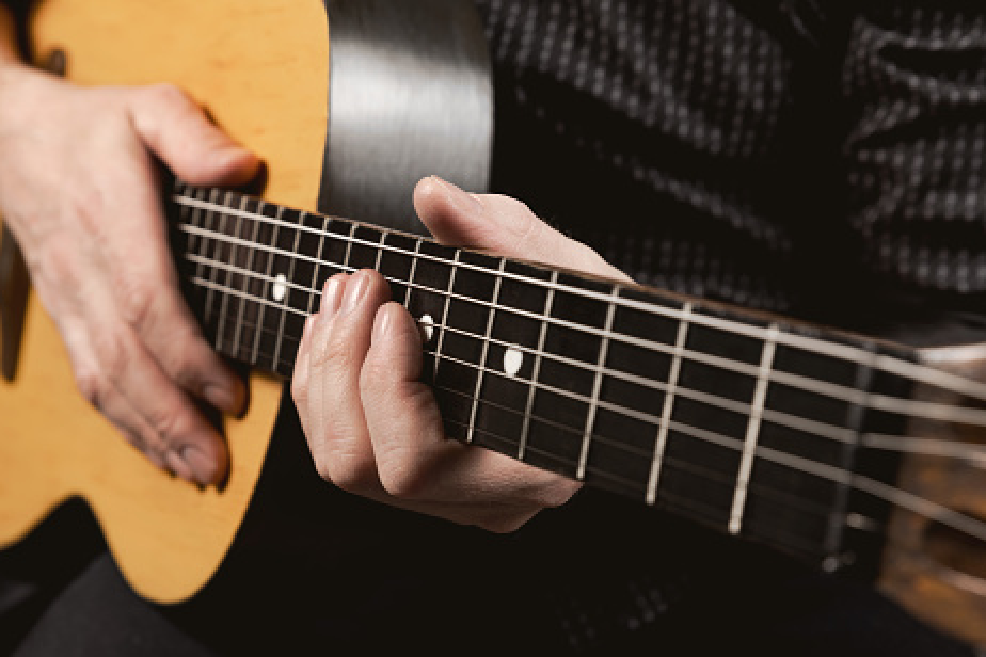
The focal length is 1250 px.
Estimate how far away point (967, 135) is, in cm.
48.3
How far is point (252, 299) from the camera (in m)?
0.457
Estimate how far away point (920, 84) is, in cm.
48.1
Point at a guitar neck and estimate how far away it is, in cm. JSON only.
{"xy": [581, 370], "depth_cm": 32.8}
